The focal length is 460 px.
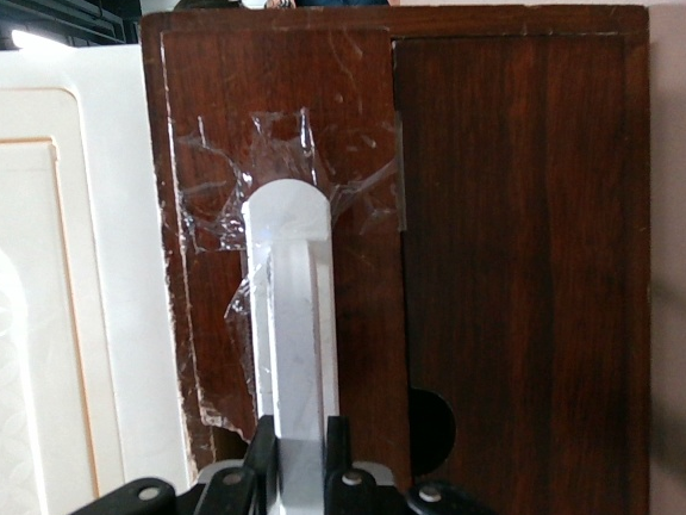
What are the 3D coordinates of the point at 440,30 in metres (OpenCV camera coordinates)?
(0.038, -0.090, 0.186)

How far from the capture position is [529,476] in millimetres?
208

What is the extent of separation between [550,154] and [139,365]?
0.635 feet

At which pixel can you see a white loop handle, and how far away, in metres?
[293, 301], 0.142 metres

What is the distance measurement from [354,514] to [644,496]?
19.4 centimetres

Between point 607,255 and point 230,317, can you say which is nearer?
point 230,317

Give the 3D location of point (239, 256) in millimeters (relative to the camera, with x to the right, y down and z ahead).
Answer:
(-40, 0, 177)

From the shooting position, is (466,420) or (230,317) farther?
(466,420)

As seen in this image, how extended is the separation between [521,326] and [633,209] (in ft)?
0.230

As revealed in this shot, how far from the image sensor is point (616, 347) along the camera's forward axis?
0.682ft

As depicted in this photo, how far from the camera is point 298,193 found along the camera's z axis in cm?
15.4

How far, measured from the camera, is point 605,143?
0.649 feet

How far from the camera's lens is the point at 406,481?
19.2 centimetres

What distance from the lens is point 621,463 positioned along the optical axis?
0.214 metres

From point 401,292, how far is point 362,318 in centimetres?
1.9

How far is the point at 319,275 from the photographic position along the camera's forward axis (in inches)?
5.92

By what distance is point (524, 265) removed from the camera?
7.79 inches
